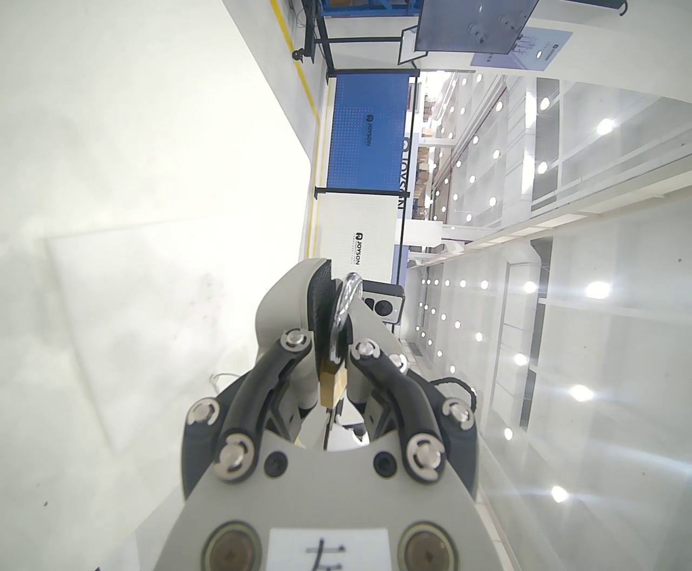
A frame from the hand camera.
The spot at pixel <154, 498> or the spot at pixel <352, 117>: which one is farther away from the camera? Reply in plain English.
Answer:
Of the spot at pixel <154, 498> and the spot at pixel <352, 117>, the more distant from the viewpoint is the spot at pixel <352, 117>.
Which lies at a shorter distance from the camera: the spot at pixel <147, 94> or the spot at pixel <395, 154>? Reply in plain English.
Answer:
Looking at the spot at pixel <147, 94> and the spot at pixel <395, 154>, what sits nearer the lens is the spot at pixel <147, 94>.
When you look at this photo, can you tell me which of the two, the spot at pixel <555, 535> or the spot at pixel <178, 409>, is positioned farther away from the camera that took it? Reply in plain English.
Answer:
Comparing the spot at pixel <178, 409> and the spot at pixel <555, 535>, the more distant object is the spot at pixel <555, 535>.
